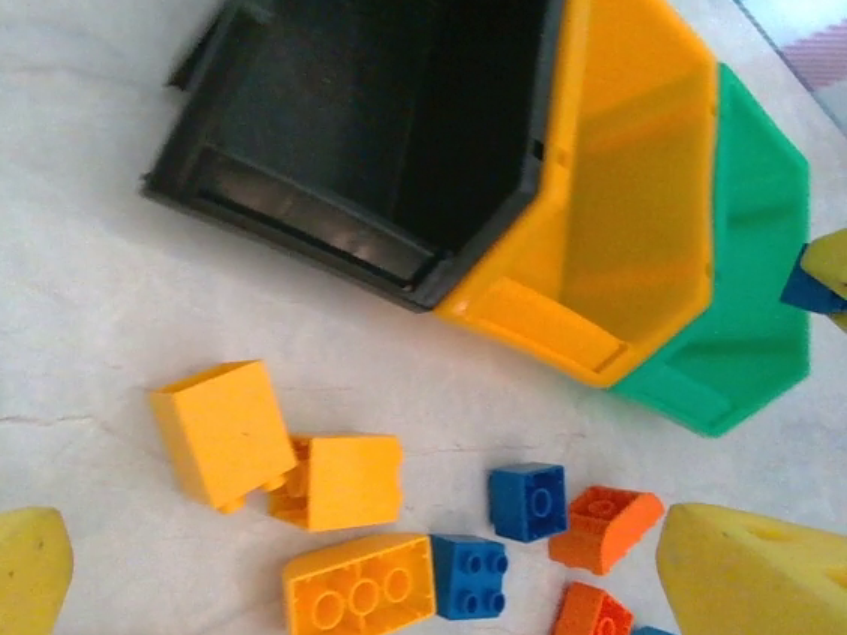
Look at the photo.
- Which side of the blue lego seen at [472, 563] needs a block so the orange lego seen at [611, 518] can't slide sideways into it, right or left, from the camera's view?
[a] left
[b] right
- b
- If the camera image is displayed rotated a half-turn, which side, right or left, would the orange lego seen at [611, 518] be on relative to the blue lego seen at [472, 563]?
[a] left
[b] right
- a
